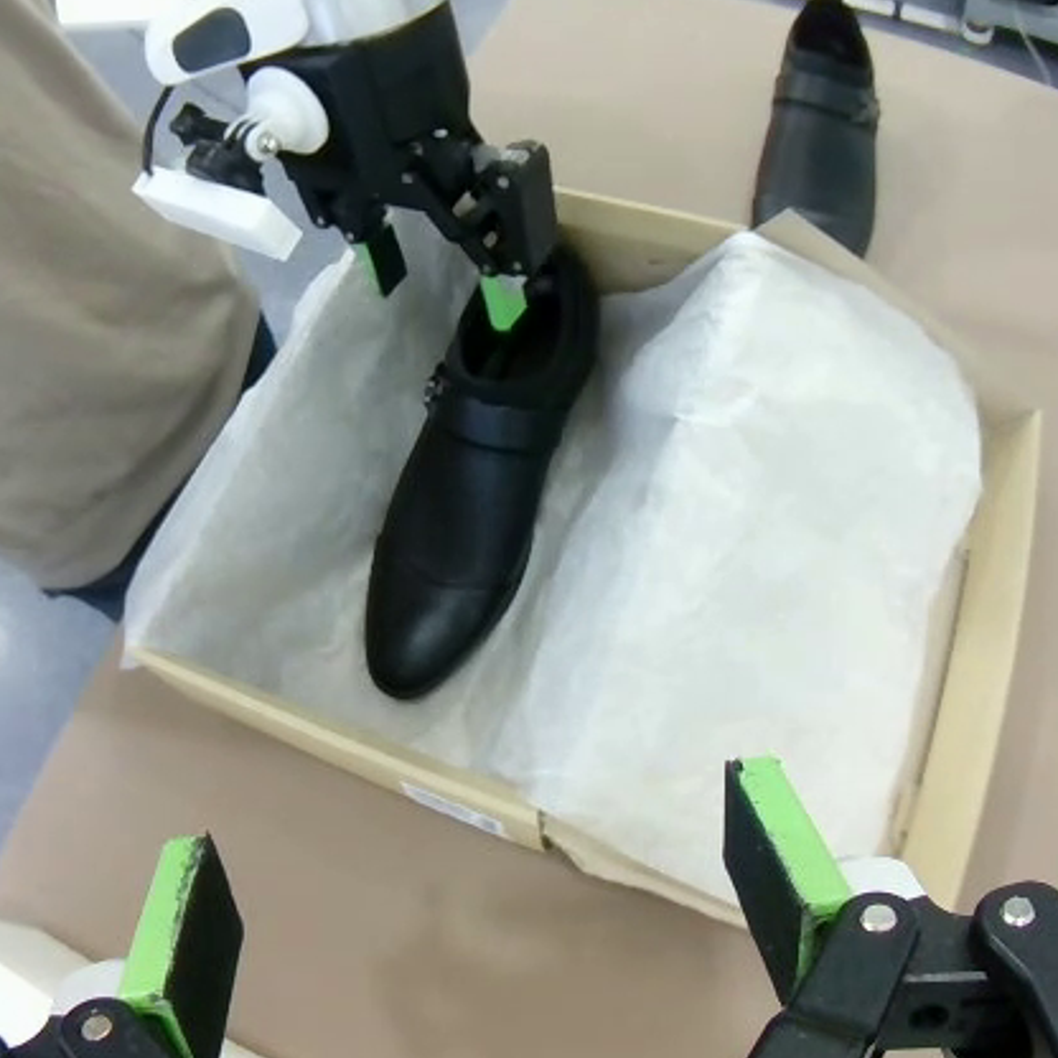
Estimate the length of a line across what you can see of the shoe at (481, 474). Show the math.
True span ≈ 7.4 cm
Endpoints: (413, 451), (541, 495)
Span in pixels = sqrt((541 - 413)^2 + (495 - 451)^2) = 135 px
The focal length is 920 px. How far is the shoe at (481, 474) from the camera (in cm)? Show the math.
Depth = focal length * true span / span in pixels = 920 * 7.4 / 135 = 50.4 cm
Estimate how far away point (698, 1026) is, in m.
0.408
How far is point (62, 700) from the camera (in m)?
1.640
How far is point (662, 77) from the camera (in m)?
0.695
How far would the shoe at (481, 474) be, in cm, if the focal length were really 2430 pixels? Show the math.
Depth = focal length * true span / span in pixels = 2430 * 7.4 / 135 = 133.2 cm
